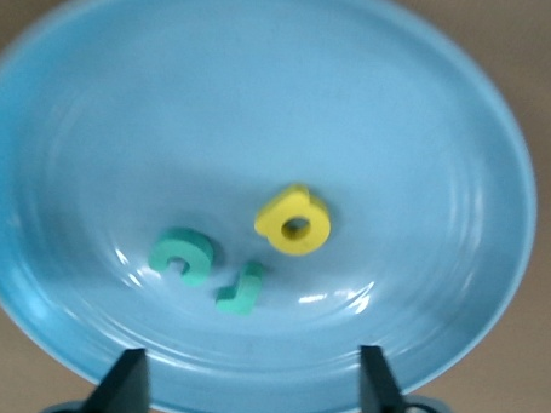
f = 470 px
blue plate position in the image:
x=113, y=89
